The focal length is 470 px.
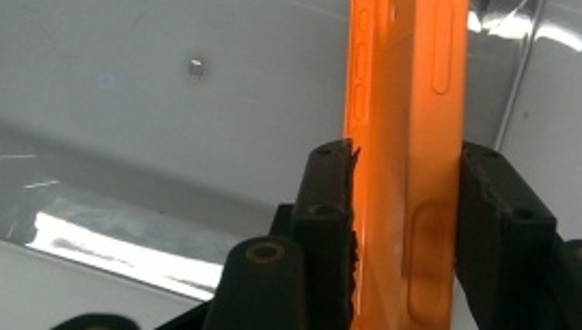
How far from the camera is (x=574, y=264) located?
0.062 m

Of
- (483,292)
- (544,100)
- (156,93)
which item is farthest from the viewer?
(156,93)

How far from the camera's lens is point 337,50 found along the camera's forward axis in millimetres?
165

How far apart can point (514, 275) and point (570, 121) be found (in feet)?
0.377

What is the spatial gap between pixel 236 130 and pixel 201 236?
0.134ft

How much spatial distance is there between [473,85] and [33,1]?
0.164 m

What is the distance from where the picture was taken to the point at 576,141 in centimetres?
15.6

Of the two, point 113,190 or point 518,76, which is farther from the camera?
point 113,190

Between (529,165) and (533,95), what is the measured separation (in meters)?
0.025

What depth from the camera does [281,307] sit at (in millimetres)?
61

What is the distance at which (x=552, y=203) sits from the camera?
159 millimetres

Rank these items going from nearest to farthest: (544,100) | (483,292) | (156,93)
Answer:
(483,292)
(544,100)
(156,93)

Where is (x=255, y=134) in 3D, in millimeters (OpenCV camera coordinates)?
(-12, -11, 173)

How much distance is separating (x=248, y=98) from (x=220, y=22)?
29 mm

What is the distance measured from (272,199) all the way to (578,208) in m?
0.111

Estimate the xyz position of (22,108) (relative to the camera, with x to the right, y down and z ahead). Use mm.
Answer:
(-98, -21, 187)

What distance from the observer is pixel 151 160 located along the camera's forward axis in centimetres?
18.0

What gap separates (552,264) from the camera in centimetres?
6.6

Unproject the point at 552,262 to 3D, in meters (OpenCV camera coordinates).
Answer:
(0.039, 0.015, 0.066)

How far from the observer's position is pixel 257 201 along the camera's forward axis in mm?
175

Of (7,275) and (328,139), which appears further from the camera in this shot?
(7,275)

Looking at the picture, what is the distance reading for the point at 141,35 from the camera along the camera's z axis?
177 mm

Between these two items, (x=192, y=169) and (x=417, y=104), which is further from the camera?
(x=192, y=169)
